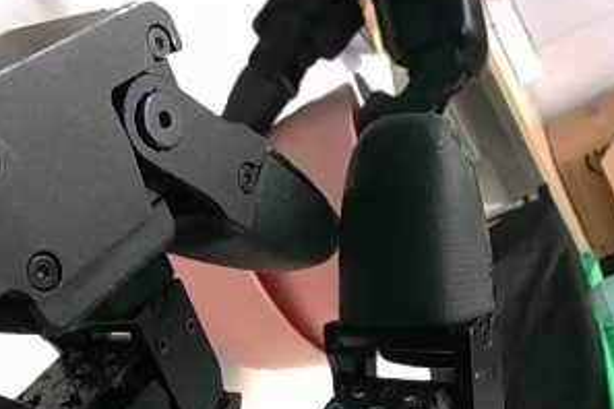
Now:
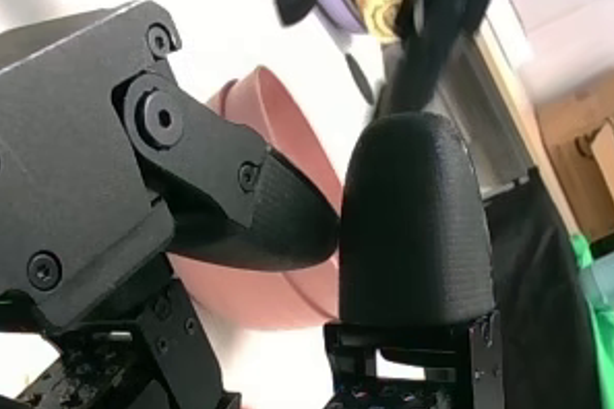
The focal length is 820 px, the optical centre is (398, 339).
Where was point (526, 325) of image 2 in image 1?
[535, 343]
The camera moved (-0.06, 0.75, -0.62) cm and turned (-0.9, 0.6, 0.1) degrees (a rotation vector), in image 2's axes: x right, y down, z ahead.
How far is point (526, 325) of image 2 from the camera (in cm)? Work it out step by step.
In image 1: (535, 343)
Lens distortion: small
With the camera's turn undone = (535, 343) rotated by (0.9, -0.6, -0.1) degrees = (526, 330)
Disparity in y = 330 − 325 = 5 px, too small to triangulate
Depth by eye ≈ 110.4 cm
